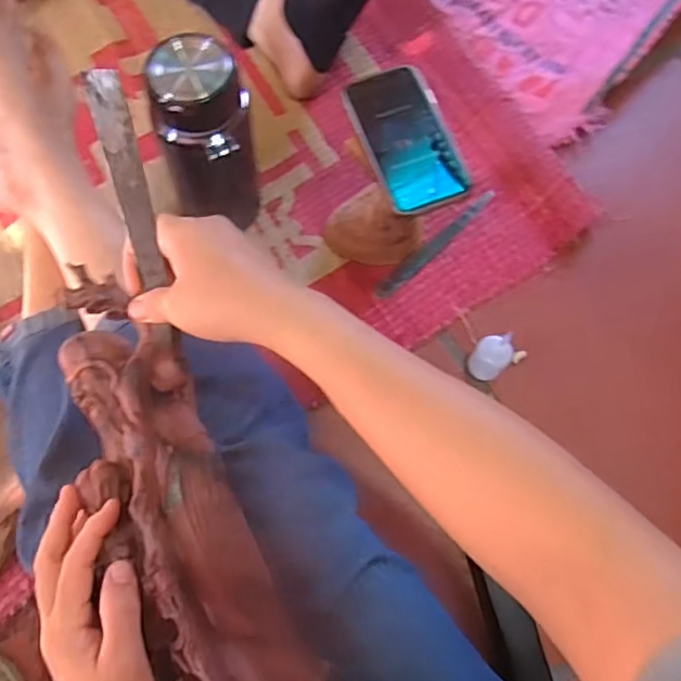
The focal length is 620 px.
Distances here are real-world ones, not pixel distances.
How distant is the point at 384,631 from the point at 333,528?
0.074 meters

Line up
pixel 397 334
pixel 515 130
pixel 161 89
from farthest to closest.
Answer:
pixel 515 130, pixel 397 334, pixel 161 89

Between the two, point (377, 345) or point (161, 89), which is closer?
point (377, 345)

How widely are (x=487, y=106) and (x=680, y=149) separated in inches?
9.78

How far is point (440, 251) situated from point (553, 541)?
1.600 ft

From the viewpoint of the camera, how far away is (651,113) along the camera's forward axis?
32.77 inches

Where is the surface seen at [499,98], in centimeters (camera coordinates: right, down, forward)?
(19.7, -30.1, 79.7)

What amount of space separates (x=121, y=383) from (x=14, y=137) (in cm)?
27.1

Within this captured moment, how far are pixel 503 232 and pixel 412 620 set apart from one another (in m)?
0.482

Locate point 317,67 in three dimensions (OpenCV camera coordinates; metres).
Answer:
(-0.029, -0.326, 0.758)

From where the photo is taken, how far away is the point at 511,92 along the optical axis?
0.808 meters

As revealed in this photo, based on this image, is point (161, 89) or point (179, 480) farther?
point (161, 89)

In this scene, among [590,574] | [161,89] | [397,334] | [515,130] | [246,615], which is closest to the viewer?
[590,574]

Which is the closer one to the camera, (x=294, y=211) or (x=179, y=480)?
(x=179, y=480)

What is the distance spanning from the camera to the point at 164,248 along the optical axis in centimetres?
37.0

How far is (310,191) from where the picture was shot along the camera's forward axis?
0.764 meters

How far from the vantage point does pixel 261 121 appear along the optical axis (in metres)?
0.792

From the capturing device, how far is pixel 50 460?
1.480 ft

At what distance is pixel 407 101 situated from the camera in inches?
22.78

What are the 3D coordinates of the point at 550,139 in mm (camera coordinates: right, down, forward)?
(256, -245, 782)

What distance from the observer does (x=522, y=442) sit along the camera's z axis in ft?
1.033

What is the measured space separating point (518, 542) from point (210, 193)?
0.492m

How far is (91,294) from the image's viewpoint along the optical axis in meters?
0.405
